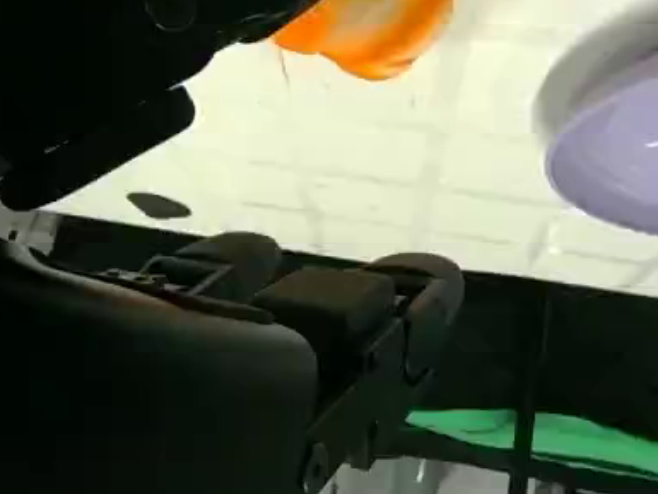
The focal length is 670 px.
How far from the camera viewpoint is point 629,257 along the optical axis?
496 millimetres

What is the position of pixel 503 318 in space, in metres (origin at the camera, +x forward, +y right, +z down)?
(0.923, 0.237, 0.097)

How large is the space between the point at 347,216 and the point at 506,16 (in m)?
0.28

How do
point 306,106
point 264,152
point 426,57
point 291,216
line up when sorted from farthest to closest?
point 291,216
point 264,152
point 306,106
point 426,57

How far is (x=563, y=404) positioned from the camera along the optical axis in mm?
891

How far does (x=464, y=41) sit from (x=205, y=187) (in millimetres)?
290

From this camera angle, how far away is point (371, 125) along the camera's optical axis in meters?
0.37

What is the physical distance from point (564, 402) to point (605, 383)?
61mm

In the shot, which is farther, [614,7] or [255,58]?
[255,58]

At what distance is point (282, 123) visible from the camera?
383 mm

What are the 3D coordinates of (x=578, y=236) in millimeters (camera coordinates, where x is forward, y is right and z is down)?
(477, 178, -8)

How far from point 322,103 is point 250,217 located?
239 millimetres

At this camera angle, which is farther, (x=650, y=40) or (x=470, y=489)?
(x=470, y=489)

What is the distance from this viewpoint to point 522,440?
2.868ft

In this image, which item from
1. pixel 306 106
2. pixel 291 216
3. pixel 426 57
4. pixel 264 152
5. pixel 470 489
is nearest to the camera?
pixel 426 57

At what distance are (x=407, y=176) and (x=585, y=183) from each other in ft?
0.39

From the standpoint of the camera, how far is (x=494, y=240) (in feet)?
1.69

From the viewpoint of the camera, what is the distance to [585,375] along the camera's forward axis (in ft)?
2.94

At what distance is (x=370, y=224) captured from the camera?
536 mm

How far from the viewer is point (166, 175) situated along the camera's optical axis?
0.51 m

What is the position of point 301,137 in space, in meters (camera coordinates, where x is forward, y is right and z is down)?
(0.397, -0.016, -0.066)

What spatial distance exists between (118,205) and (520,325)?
563 millimetres

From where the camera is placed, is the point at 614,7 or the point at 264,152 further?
the point at 264,152
